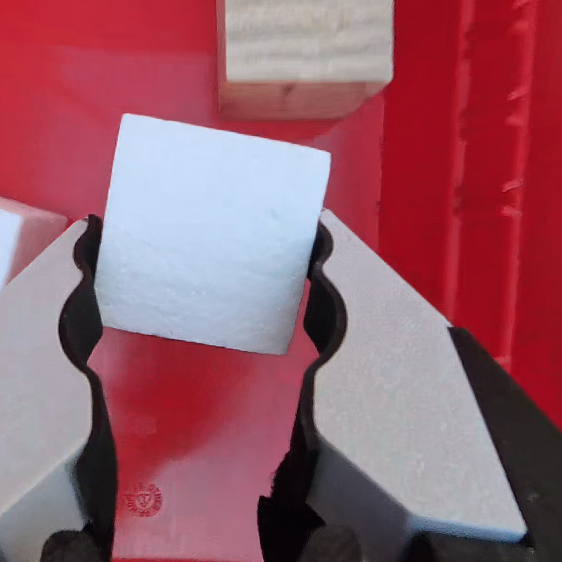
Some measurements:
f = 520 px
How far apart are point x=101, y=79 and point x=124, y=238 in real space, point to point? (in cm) 10.7 cm
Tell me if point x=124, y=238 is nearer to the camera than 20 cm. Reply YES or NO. YES
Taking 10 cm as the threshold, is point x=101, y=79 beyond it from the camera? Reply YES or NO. YES
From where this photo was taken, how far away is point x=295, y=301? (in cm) 12.4 cm
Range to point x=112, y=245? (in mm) 115 mm
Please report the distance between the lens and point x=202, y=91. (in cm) 19.6 cm
